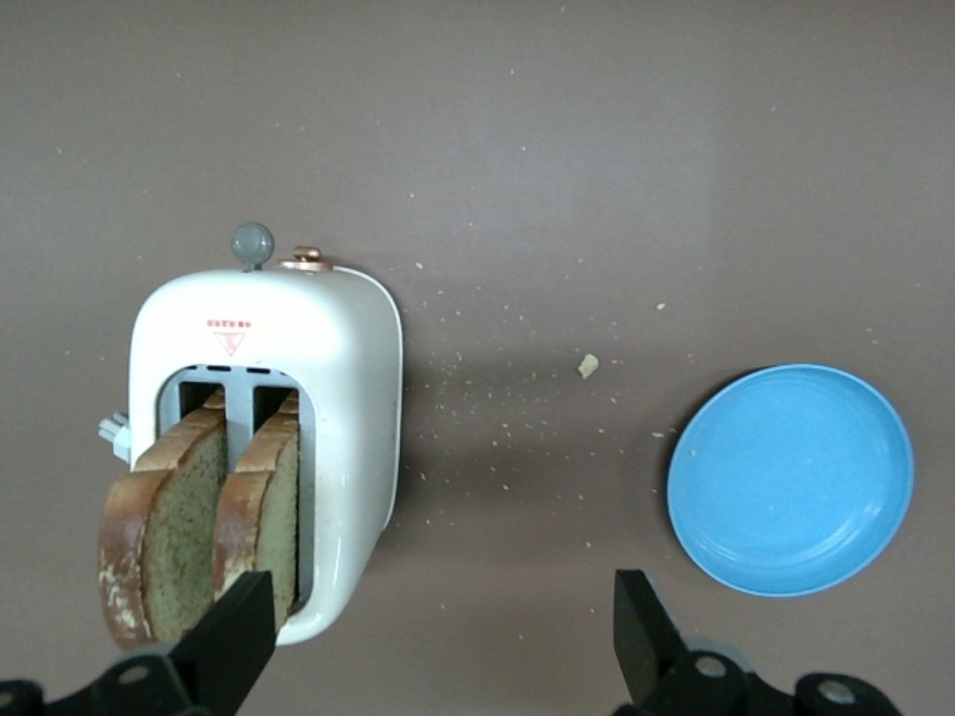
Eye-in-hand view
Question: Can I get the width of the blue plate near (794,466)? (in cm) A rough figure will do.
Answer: About 20 centimetres, judging by the image.

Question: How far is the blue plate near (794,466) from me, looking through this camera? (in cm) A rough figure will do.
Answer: That's 48 centimetres.

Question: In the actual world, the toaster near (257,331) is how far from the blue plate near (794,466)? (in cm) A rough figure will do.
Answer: About 43 centimetres.

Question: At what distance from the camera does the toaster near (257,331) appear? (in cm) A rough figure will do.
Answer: I'd estimate 31 centimetres.

